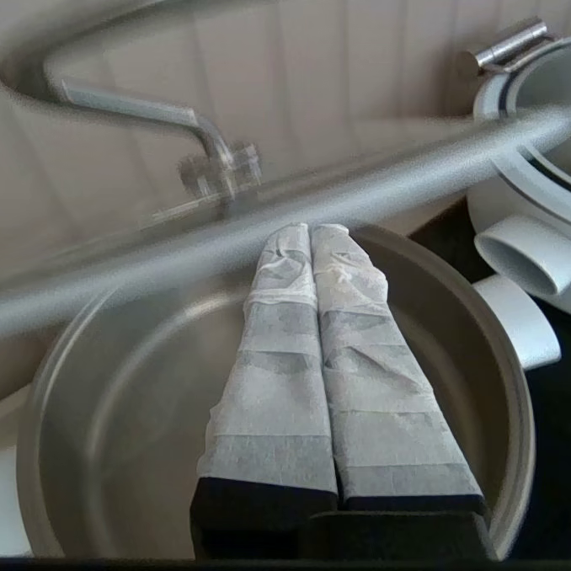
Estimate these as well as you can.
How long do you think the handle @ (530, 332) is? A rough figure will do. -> close to 7 centimeters
